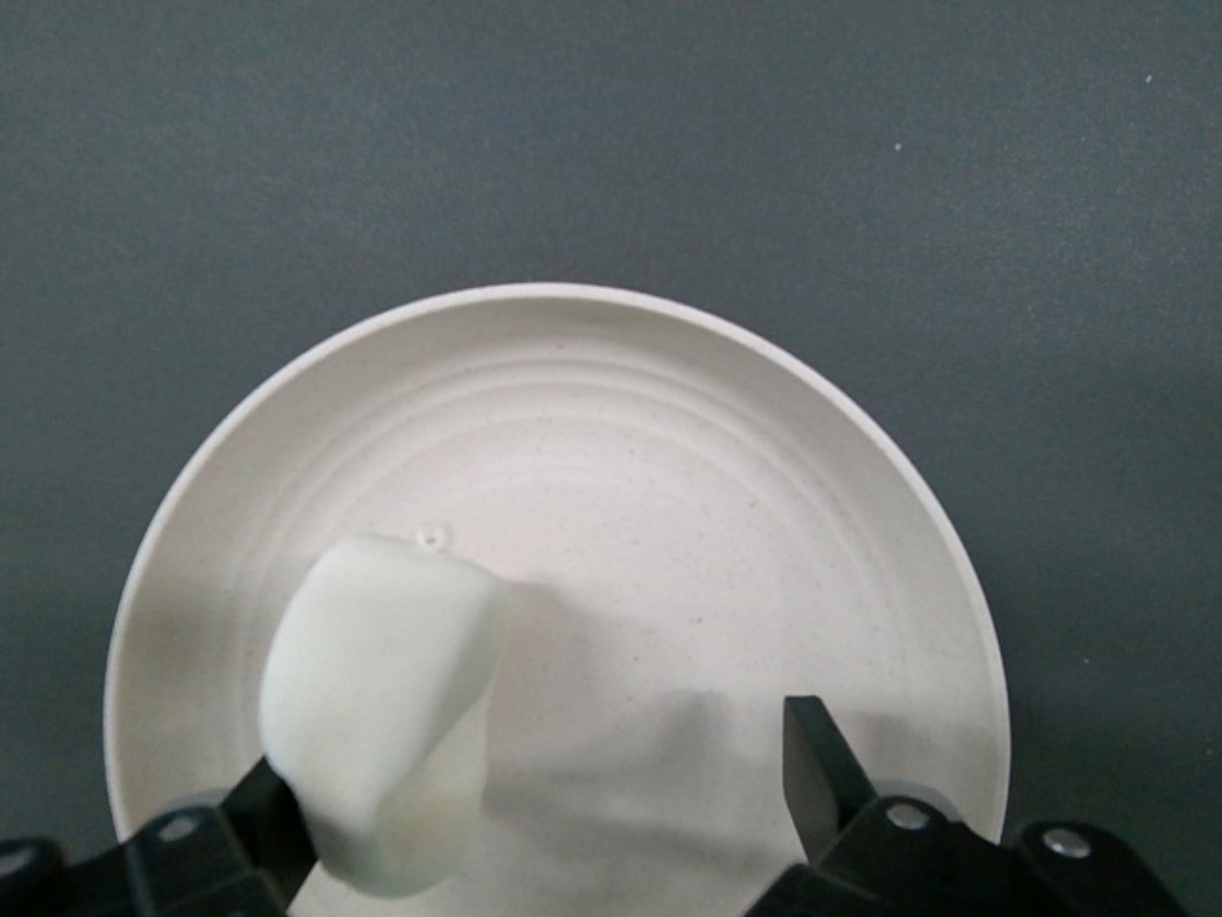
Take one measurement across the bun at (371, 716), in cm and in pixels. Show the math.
Real size ≈ 4.3 cm
Endpoints: (261, 703), (487, 730)
Size in the image = sqrt((487 - 261)^2 + (730 - 703)^2) = 228 px
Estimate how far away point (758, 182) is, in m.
0.18
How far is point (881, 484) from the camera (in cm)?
15.5
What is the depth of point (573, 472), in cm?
17.9
